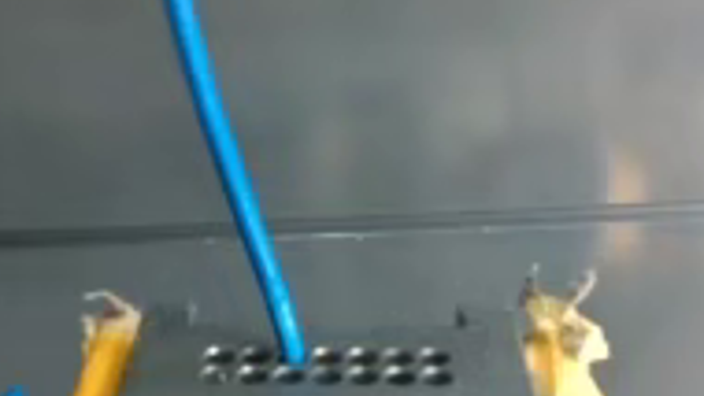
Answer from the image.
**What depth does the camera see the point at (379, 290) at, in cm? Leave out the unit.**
25.1

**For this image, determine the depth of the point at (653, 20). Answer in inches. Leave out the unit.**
9.1

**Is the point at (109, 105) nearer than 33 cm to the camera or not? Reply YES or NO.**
YES

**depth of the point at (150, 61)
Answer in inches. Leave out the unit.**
10.1

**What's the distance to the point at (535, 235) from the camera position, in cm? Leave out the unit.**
24.2

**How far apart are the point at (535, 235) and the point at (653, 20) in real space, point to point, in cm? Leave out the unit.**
5.0

